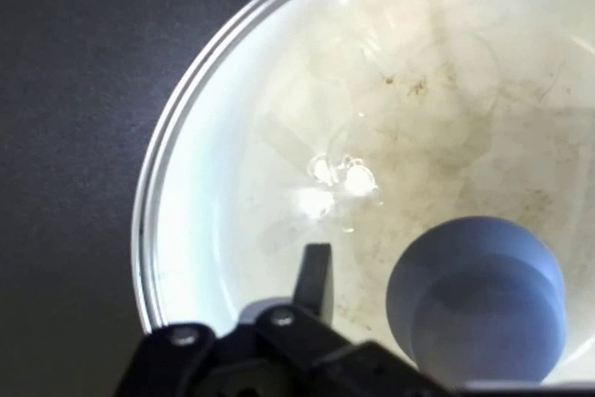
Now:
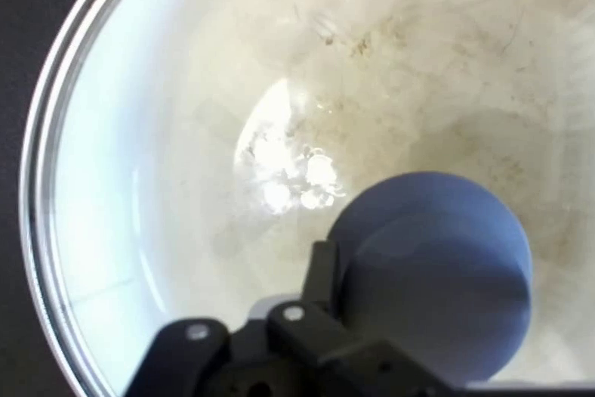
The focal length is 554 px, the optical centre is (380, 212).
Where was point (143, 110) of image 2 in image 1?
[227, 134]
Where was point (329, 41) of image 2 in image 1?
[390, 80]
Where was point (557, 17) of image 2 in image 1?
[592, 71]
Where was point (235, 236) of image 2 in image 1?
[294, 244]
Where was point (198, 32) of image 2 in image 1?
[277, 68]
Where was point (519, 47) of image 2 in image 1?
[556, 94]
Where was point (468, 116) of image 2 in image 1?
[507, 151]
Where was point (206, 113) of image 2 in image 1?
[278, 137]
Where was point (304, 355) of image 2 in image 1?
on the gripper
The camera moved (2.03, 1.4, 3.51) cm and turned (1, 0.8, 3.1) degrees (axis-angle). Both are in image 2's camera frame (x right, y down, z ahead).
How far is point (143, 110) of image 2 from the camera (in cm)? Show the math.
In image 1: (227, 134)
Lens distortion: small
With the camera's turn undone = (227, 134) rotated by (-1, -0.8, -3.1) degrees = (215, 152)
Disparity in x = 215 - 143 = 72 px
Pixels from centre = 215 - 380 = -165 px
Depth = (focal length × move right - pixels from centre × move ahead) / disparity = (554 × 2.03 - (-165) × 3.51) / 72 = (1124.62 - (-579.15)) / 72 = 1703.77 / 72 = 23.7 cm
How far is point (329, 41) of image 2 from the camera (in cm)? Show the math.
In image 1: (390, 80)
Lens distortion: small
With the camera's turn undone = (390, 80) rotated by (-1, -0.8, -3.1) degrees = (375, 90)
Disparity in y = 90 - 41 = 49 px
Pixels from centre = 90 - 212 = -122 px
Depth = (focal length × move down - pixels from centre × move ahead) / disparity = (554 × 1.4 - (-122) × 3.51) / 49 = (775.6 - (-428.22)) / 49 = 1203.82 / 49 = 24.6 cm
